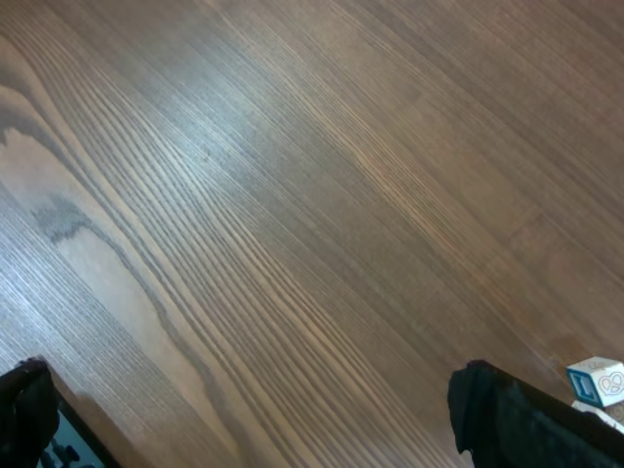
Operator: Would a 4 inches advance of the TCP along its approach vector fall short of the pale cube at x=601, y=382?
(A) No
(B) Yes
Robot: B
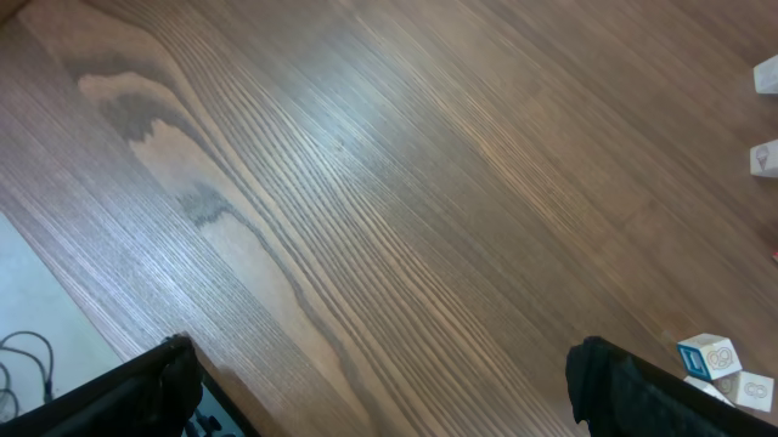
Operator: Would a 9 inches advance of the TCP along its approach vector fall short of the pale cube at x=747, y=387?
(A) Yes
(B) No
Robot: B
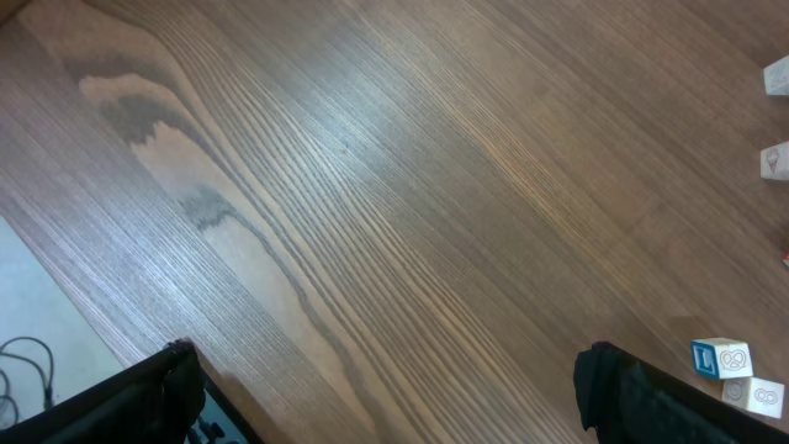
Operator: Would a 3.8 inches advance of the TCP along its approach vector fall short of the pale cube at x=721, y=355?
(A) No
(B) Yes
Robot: B
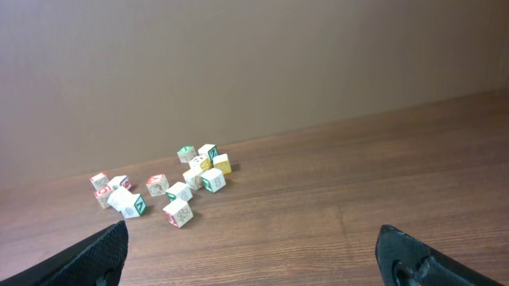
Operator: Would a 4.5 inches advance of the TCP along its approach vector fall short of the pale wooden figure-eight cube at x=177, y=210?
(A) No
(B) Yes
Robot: B
